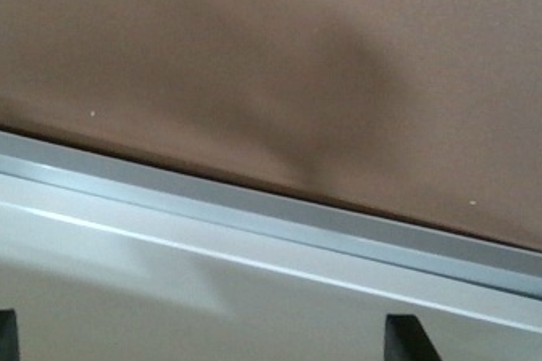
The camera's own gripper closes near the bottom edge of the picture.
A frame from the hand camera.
The straight-line distance between the gripper tips and the drawer near 186,250 is 31 mm.
